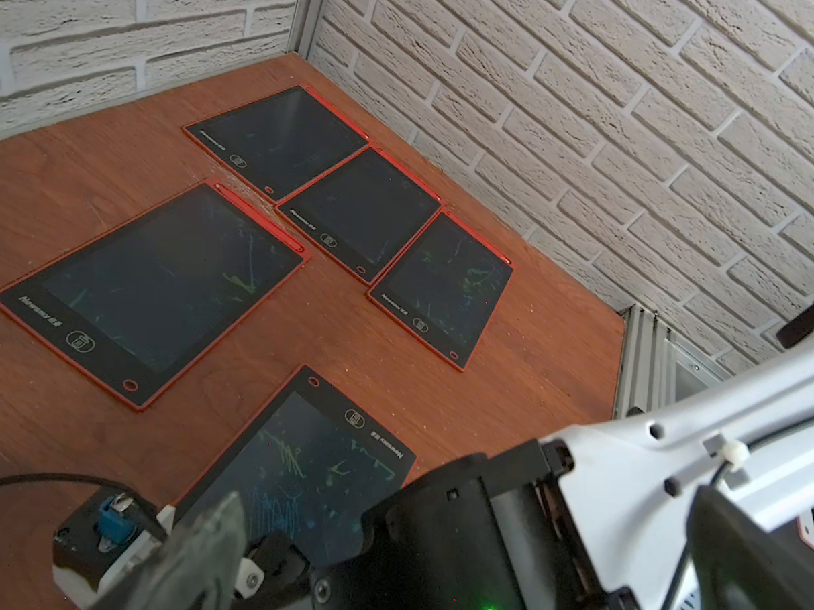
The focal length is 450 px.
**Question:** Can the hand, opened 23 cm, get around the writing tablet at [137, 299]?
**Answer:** Yes

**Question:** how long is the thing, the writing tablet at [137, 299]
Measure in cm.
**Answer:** Probably 21.4 cm.

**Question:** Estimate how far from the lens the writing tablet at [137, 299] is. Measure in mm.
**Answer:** That's 401 mm.

